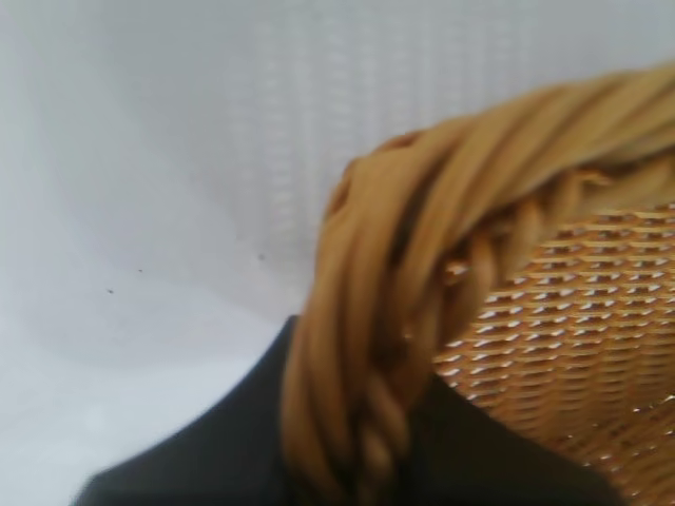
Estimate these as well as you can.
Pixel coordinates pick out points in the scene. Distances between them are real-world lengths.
> Find the distance between pixel (393, 105) and pixel (563, 400).
about 12.7 centimetres
> distance pixel (276, 348) and pixel (212, 227)
about 11.1 centimetres
> please estimate depth for pixel (467, 70)
about 21.6 centimetres
> Quick one: pixel (12, 66) or pixel (154, 241), which is farther out from the camera?
pixel (154, 241)
> Along the viewing direction, how far away is pixel (212, 227)?
about 20.4 centimetres
> distance from pixel (467, 70) to pixel (154, 241)?
about 13.7 centimetres
> Given pixel (393, 105) and pixel (276, 348), return the one farther from the camera.
pixel (393, 105)
